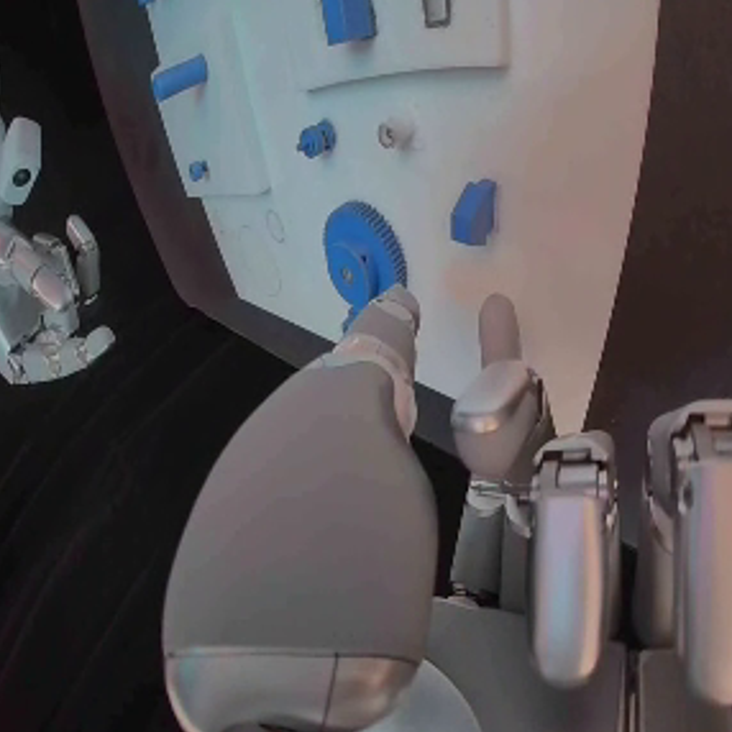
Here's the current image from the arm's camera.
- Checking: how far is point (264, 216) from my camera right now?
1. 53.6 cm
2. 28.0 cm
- 2
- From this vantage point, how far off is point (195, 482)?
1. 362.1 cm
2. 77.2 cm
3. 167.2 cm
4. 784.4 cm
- 2
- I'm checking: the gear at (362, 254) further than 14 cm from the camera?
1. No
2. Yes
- 2
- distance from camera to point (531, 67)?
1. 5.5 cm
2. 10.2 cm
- 2
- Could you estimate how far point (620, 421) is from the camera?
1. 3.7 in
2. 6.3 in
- 2
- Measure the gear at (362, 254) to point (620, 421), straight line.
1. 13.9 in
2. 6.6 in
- 2
